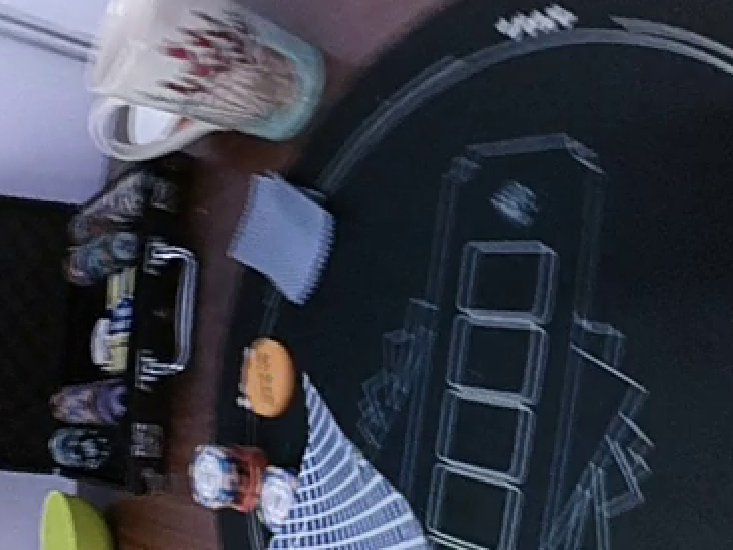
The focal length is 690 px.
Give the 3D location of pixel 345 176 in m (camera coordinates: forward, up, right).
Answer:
(0.394, 0.057, -0.012)

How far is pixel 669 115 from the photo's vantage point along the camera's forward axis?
0.246 meters

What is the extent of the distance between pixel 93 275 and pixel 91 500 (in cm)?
23.1

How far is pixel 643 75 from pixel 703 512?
0.173 m

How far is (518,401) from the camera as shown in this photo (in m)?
0.279

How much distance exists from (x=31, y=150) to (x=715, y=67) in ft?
2.651

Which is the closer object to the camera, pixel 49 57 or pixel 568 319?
pixel 568 319

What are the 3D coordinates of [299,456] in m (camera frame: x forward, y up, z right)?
(0.385, -0.104, -0.040)

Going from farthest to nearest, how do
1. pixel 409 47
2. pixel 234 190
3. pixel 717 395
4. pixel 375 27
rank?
pixel 234 190, pixel 375 27, pixel 409 47, pixel 717 395

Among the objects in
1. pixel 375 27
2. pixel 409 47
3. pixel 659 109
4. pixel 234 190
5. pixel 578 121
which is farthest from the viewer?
pixel 234 190

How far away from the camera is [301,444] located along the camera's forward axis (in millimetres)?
385

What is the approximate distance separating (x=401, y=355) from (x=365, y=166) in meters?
0.112

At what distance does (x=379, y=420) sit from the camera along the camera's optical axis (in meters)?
0.340

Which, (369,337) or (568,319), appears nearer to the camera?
(568,319)

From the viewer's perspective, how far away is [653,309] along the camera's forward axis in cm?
24.0

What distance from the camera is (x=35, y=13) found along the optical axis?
735 millimetres

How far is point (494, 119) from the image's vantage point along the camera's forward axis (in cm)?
31.5

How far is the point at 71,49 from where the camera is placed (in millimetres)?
818

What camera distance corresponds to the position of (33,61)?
819 millimetres

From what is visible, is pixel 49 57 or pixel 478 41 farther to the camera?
pixel 49 57

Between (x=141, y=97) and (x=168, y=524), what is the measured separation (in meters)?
0.324

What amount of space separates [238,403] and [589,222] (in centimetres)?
26.9

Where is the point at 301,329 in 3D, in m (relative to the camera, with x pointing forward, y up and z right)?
(0.401, -0.032, -0.039)
